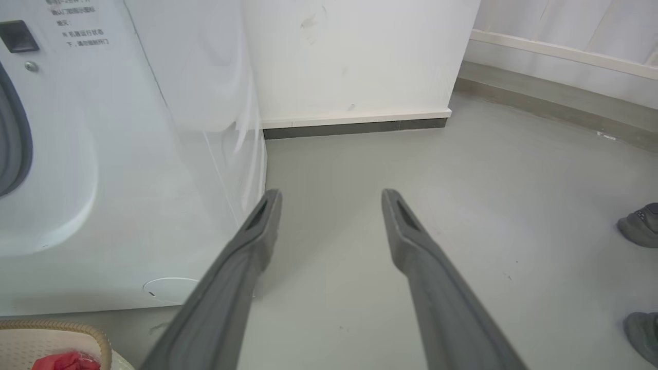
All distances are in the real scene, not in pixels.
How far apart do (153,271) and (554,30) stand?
1.658 m

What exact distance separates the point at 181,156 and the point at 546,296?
68.9 cm

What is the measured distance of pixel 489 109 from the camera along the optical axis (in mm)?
1095

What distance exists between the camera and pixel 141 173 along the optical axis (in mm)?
255

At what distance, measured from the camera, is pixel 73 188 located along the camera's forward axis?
280mm

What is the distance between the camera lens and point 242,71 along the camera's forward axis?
56.8 cm

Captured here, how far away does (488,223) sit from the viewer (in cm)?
63.6

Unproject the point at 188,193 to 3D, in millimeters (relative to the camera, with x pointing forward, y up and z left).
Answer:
(280, -12, 153)

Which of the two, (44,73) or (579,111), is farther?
(579,111)

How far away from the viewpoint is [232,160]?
408 millimetres

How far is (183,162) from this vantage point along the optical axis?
0.251m

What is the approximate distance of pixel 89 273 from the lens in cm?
36.3

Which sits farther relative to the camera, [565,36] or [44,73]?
[565,36]

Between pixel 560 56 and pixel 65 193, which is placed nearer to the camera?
pixel 65 193

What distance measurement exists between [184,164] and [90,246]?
0.209 meters

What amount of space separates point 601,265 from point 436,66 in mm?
689

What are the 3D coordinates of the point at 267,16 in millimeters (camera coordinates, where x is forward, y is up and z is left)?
(693, 457, 164)

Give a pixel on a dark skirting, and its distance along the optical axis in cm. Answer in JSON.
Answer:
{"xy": [355, 126], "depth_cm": 93.9}
